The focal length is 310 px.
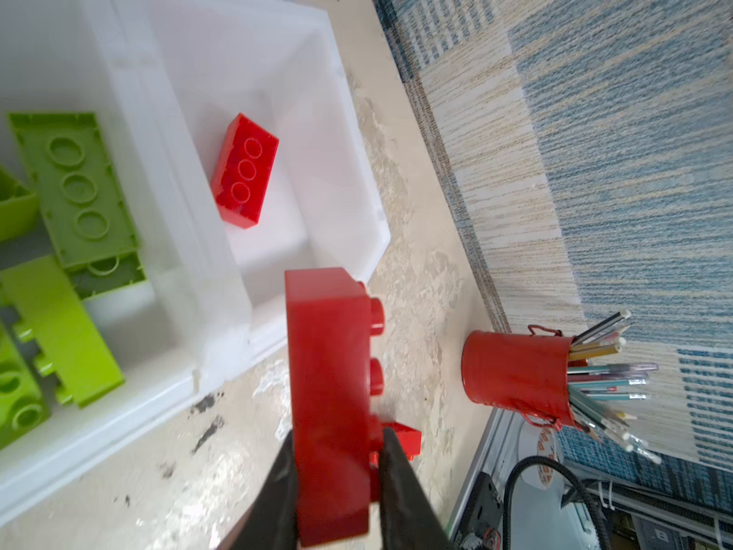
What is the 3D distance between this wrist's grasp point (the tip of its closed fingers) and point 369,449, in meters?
0.02

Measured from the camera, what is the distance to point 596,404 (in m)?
0.31

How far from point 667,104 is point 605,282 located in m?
0.20

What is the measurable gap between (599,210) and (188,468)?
0.47 m

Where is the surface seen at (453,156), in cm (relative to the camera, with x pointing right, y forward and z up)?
(12.2, 45.1, 16.1)

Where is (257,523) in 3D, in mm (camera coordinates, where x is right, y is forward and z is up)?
(-22, 61, -46)

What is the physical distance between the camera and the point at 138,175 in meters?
0.12

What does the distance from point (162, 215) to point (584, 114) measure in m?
0.41

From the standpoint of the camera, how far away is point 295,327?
68 millimetres

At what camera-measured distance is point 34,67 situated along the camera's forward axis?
123 mm

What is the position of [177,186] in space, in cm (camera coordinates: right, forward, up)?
(-7.9, 12.0, 3.4)

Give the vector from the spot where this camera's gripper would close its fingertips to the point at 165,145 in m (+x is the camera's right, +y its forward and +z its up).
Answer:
(-0.073, 0.023, 0.098)

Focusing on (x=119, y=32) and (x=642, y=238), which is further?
(x=642, y=238)

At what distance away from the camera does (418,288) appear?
1.201 ft

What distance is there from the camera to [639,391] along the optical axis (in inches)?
15.35

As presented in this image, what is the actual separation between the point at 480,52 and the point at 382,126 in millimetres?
151

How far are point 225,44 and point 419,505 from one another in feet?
0.69

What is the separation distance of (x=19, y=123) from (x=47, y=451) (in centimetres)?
12.7

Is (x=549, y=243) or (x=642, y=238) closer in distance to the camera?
(x=642, y=238)

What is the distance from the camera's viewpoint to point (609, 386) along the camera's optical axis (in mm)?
385

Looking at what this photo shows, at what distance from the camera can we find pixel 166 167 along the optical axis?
0.387ft

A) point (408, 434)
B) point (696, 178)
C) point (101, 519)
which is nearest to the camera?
point (101, 519)

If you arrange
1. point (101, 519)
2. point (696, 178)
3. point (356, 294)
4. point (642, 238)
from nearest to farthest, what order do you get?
1. point (356, 294)
2. point (101, 519)
3. point (696, 178)
4. point (642, 238)

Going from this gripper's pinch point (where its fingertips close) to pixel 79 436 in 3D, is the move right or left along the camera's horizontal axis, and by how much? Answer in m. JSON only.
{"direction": "left", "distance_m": 0.110}

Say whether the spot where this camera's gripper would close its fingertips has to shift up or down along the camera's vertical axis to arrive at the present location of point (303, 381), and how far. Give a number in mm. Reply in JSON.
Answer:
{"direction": "up", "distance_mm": 25}

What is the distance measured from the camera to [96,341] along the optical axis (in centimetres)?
13.1
